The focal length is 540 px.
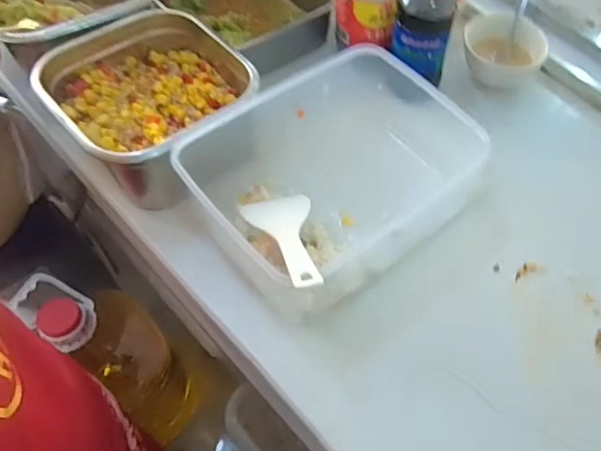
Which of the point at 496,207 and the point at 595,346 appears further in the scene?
the point at 496,207

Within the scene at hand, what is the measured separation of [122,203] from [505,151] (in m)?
0.447

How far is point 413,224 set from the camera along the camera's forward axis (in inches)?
22.12

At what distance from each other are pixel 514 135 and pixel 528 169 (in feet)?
0.175

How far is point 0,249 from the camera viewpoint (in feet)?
3.421

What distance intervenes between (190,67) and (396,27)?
24.4 cm

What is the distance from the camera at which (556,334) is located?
1.647 ft

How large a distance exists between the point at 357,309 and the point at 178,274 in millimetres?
186

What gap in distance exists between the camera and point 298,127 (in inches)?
23.89

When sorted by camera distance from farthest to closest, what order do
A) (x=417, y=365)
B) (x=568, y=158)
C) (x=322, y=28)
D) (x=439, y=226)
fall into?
1. (x=322, y=28)
2. (x=568, y=158)
3. (x=439, y=226)
4. (x=417, y=365)

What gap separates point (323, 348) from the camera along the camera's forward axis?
50.1cm

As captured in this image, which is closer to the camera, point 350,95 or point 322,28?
point 350,95

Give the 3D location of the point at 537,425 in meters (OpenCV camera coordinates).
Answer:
(0.216, 0.183, 0.458)

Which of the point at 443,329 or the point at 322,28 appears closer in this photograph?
the point at 443,329

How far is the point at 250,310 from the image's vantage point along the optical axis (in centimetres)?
52.8

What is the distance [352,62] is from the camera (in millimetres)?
590

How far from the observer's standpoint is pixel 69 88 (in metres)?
0.625

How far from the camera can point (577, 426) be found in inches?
17.83

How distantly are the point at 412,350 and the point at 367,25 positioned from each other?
1.293 feet

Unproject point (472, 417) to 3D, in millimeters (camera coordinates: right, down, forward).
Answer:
(158, 176, 467)

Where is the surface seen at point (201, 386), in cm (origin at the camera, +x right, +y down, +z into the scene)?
(-22.5, 38.1, 129.7)

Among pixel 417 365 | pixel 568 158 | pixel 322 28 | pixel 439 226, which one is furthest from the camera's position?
pixel 322 28

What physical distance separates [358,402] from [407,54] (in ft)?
1.301
